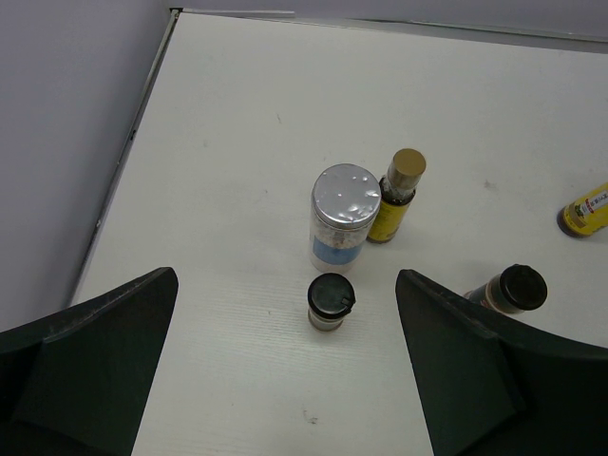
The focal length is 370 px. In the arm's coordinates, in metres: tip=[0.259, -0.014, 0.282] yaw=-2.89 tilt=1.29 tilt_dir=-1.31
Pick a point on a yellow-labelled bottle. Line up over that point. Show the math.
Yellow-labelled bottle: at (583, 218)
Spot straight below the gripper: (295, 350)
Error right in the picture: about 0.323 m
Error up in the picture: about 0.140 m
Picture right, in the arm's axes = (cos(yaw), sin(yaw)) = (cos(-2.89), sin(-2.89)) = (-0.969, -0.249)
Picture up, in the arm's axes = (-sin(yaw), cos(yaw)) = (0.249, -0.969)
Move = error right * picture right + error up * picture up = 0.323 * (-0.969, -0.249) + 0.140 * (0.249, -0.969) = (-0.278, -0.216) m
Target = tip + move = (0.259, -0.014) + (-0.278, -0.216) = (-0.019, -0.230) m
Distance to move = sqrt((-0.278)^2 + (-0.216)^2) = 0.352 m
Lined up to begin with (within 0.02 m)? 0.352 >= 0.02, so no
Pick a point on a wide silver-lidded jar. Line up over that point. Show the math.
Wide silver-lidded jar: at (345, 199)
Spot straight below the gripper: (295, 350)
Error right in the picture: about 0.041 m
Error up in the picture: about 0.102 m
Picture right, in the arm's axes = (cos(yaw), sin(yaw)) = (cos(-2.89), sin(-2.89)) = (-0.969, -0.249)
Picture up, in the arm's axes = (-sin(yaw), cos(yaw)) = (0.249, -0.969)
Move = error right * picture right + error up * picture up = 0.041 * (-0.969, -0.249) + 0.102 * (0.249, -0.969) = (-0.014, -0.109) m
Target = tip + move = (0.259, -0.014) + (-0.014, -0.109) = (0.245, -0.123) m
Distance to move = sqrt((-0.014)^2 + (-0.109)^2) = 0.110 m
Lined up to begin with (within 0.02 m)? 0.110 >= 0.02, so no
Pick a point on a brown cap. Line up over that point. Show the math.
Brown cap: at (408, 165)
Spot straight below the gripper: (295, 350)
Error right in the picture: about 0.095 m
Error up in the picture: about 0.133 m
Picture right, in the arm's axes = (cos(yaw), sin(yaw)) = (cos(-2.89), sin(-2.89)) = (-0.969, -0.249)
Picture up, in the arm's axes = (-sin(yaw), cos(yaw)) = (0.249, -0.969)
Move = error right * picture right + error up * picture up = 0.095 * (-0.969, -0.249) + 0.133 * (0.249, -0.969) = (-0.059, -0.153) m
Target = tip + move = (0.259, -0.014) + (-0.059, -0.153) = (0.200, -0.167) m
Distance to move = sqrt((-0.059)^2 + (-0.153)^2) = 0.164 m
Lined up to begin with (within 0.02 m)? 0.164 >= 0.02, so no
